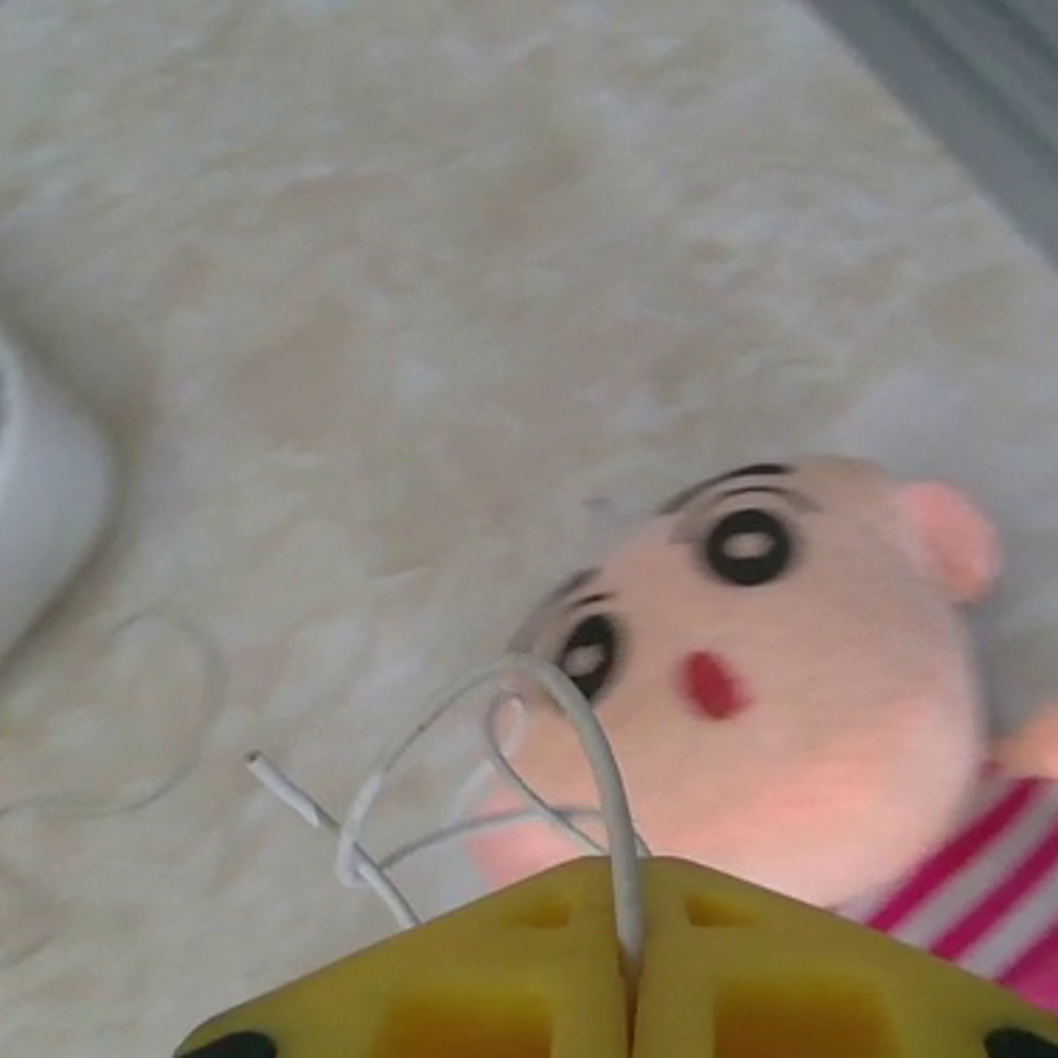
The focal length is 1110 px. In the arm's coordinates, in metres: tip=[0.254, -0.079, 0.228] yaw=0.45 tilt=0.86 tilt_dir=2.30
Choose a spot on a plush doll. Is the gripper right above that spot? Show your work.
Plush doll: pixel (837, 655)
Going straight down, the gripper lands at: (868, 916)
Error right in the picture ≈ 0.006 m, after correcting for the viewing angle (in raw pixels, the point is left of the landing spot)
Error up in the picture ≈ 0.051 m
Picture right, in the arm's axes = (cos(yaw), sin(yaw)) = (cos(0.45), sin(0.45)) = (0.900, 0.435)
Picture up, in the arm's axes = (-sin(yaw), cos(yaw)) = (-0.435, 0.900)
Move = error right × picture right + error up × picture up = 0.006 × (0.900, 0.435) + 0.051 × (-0.435, 0.900) = (-0.017, 0.049) m
Target = tip + move = (0.254, -0.079) + (-0.017, 0.049) = (0.237, -0.030) m
Distance to move = √((-0.017)² + 0.049²) = 0.052 m
Lined up (within 0.02 m)? 0.052 ≥ 0.02, so no
